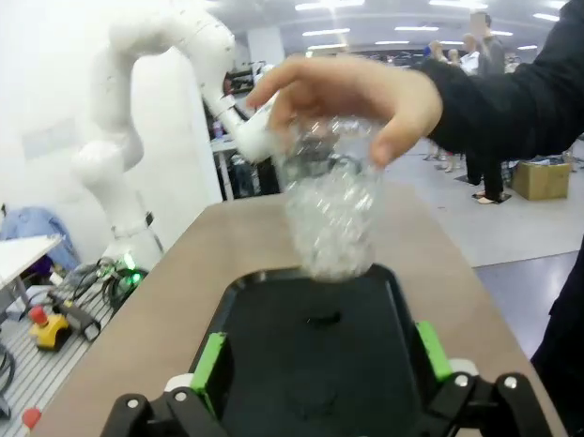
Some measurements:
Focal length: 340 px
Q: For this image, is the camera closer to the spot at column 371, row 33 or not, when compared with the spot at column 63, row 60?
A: Nope.
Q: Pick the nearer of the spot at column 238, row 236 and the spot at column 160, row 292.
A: The closer one is the spot at column 160, row 292.
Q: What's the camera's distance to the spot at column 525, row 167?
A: 9.0 feet or so.
